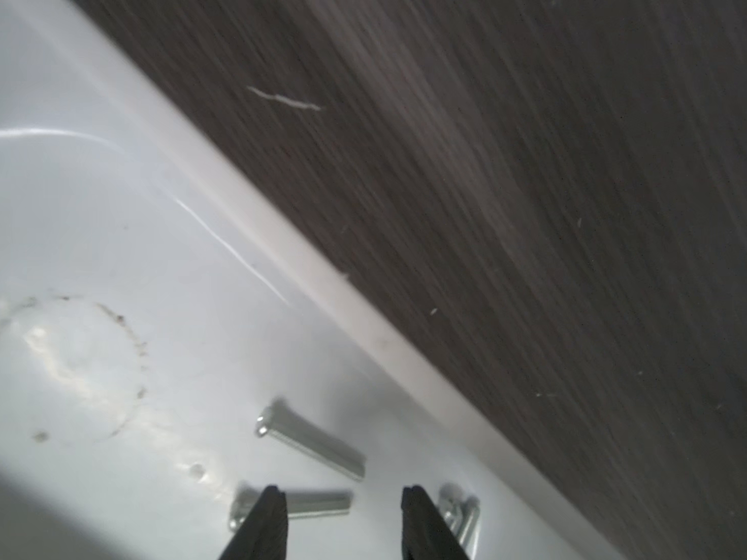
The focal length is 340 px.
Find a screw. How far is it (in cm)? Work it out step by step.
Pixel: (278, 422)
Opposite edges: (260, 414), (364, 460)
Apparent span = sqrt((364 - 260)^2 + (460 - 414)^2) = 114 px
Actual span ≈ 4.3 cm
Distance = focal length * actual span / apparent span = 340 * 4.3 / 114 = 12.8 cm
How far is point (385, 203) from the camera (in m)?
0.12
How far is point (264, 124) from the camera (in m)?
0.11
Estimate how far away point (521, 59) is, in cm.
11.8
